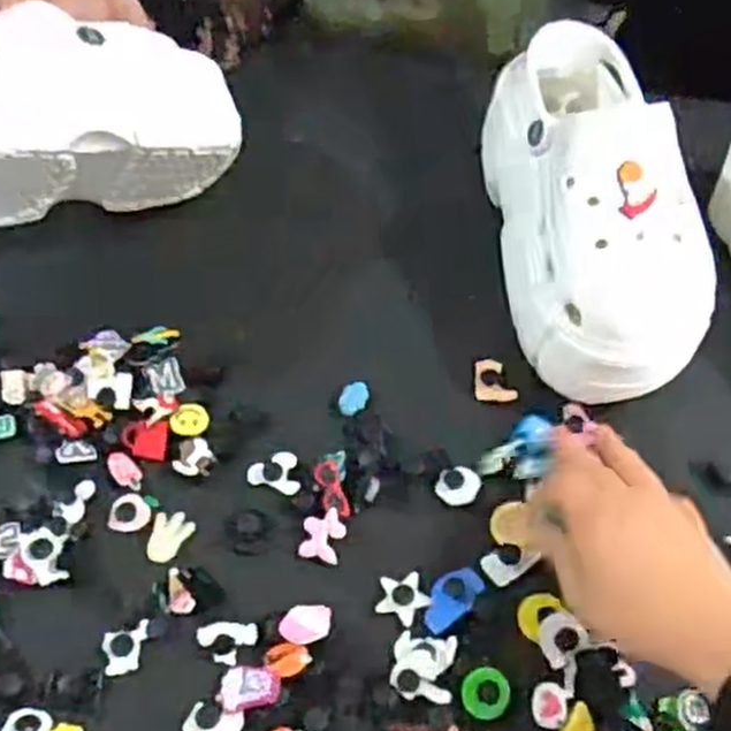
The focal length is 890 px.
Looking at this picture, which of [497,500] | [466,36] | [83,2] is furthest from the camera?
[466,36]

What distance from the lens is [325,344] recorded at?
0.542m

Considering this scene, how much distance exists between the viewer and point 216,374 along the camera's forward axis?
21.06 inches

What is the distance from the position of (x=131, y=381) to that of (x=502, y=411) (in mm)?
220

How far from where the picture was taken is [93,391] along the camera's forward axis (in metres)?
0.530

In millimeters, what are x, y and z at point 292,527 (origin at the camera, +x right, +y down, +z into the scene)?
(-39, 88, 479)

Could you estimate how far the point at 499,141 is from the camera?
0.592m

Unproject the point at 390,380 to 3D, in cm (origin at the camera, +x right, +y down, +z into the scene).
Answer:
(1.5, 0.9, 53.0)

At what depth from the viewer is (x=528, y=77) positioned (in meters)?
0.565

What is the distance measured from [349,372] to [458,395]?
0.067 meters

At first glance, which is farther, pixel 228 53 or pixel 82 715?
pixel 228 53

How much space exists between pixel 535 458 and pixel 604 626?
123 mm

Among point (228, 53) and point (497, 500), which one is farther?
point (228, 53)

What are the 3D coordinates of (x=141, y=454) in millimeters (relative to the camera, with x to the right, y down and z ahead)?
(-127, 51, 509)

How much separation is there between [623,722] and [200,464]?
0.260 metres

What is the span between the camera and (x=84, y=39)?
51.9cm

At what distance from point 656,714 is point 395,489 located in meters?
0.175

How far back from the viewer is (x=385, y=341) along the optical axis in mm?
540

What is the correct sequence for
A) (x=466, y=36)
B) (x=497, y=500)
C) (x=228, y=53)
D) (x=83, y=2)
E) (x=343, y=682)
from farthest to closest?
(x=466, y=36) → (x=228, y=53) → (x=83, y=2) → (x=497, y=500) → (x=343, y=682)

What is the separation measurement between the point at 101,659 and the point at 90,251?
257 mm

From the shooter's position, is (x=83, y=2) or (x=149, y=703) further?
(x=83, y=2)

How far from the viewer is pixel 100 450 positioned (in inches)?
20.17

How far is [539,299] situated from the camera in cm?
51.5
